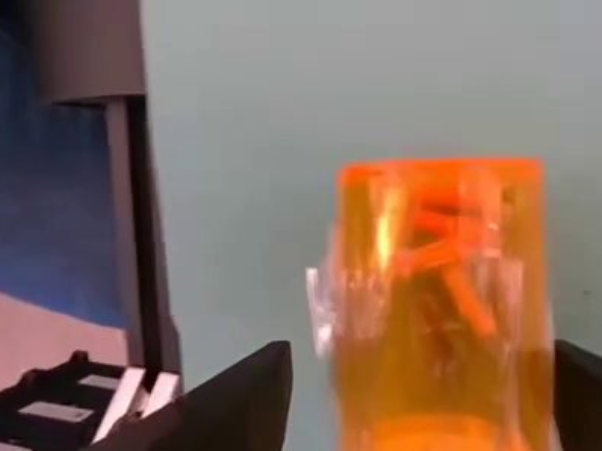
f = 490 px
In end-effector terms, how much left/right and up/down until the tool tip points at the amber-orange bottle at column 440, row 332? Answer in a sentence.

Go 0.2 cm right and 1.6 cm up.

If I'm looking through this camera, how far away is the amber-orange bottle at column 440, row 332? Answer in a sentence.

The camera is 8.6 cm from the amber-orange bottle at column 440, row 332.

